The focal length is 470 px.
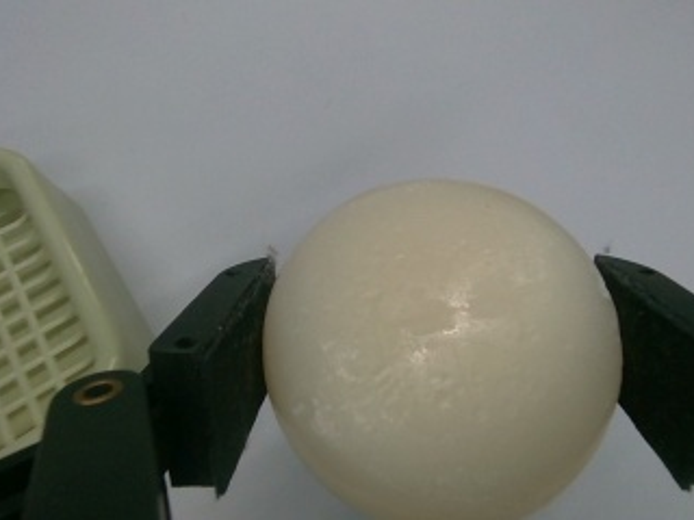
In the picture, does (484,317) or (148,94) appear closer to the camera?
(484,317)

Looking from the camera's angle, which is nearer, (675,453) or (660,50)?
(675,453)

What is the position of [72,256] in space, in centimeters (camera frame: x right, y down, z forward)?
(-8.7, -0.1, 15.6)

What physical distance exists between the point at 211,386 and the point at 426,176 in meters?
0.151

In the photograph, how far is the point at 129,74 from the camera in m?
0.247

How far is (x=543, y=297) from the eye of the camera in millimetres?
74

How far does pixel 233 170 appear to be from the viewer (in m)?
0.210

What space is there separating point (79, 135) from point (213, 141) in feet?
0.211

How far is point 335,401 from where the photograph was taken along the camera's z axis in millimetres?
72

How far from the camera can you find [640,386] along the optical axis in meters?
0.078

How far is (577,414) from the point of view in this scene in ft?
0.229

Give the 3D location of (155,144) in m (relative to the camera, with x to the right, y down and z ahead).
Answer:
(-0.087, -0.053, 0.221)

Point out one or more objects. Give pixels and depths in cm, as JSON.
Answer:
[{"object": "cream ball", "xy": [441, 354], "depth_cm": 7.1}]

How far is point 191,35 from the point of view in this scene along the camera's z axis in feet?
0.851

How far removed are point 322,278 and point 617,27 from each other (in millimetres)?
252

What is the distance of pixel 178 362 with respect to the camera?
0.067 meters

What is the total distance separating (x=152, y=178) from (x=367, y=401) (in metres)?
0.174

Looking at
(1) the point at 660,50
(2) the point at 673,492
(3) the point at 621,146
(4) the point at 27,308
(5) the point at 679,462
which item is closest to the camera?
(5) the point at 679,462
